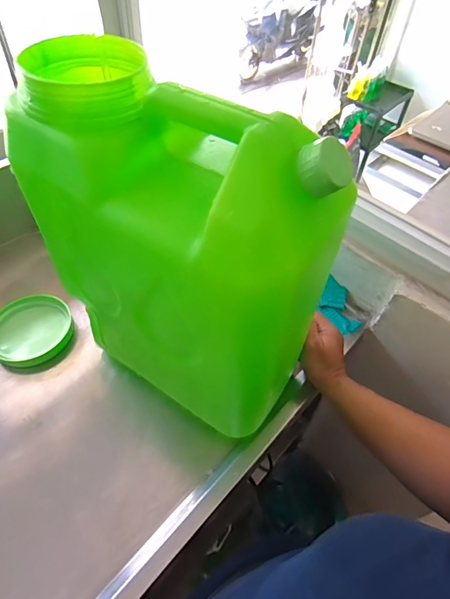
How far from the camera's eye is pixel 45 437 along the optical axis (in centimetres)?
54.7

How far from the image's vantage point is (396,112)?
243.0 centimetres

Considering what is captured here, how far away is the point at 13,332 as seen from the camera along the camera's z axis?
2.074 feet

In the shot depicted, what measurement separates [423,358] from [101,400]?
49.3cm

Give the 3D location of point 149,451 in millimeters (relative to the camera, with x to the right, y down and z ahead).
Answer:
(-98, 198, 538)

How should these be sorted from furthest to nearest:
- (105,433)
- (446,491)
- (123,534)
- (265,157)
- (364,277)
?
(364,277) → (105,433) → (123,534) → (446,491) → (265,157)

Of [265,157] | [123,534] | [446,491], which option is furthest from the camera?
[123,534]

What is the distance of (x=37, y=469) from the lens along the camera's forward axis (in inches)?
20.89

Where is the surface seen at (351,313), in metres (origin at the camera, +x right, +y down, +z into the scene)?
(0.225, 0.022, 0.684)

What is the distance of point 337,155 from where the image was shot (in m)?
0.274

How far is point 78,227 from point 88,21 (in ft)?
1.734

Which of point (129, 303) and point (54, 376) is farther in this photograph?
point (54, 376)

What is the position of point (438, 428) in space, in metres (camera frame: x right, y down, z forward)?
(0.243, 0.145, 0.446)

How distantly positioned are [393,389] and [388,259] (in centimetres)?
23.8

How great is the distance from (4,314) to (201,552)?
0.618m

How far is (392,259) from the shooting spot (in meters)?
0.593

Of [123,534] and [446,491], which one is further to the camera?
[123,534]

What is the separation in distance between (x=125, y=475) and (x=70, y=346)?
0.736 ft

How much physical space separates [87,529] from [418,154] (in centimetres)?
151.5

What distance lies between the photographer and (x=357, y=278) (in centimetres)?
65.6

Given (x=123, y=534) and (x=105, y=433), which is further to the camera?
(x=105, y=433)

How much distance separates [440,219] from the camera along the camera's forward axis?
82.5cm

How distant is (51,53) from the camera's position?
1.209 feet
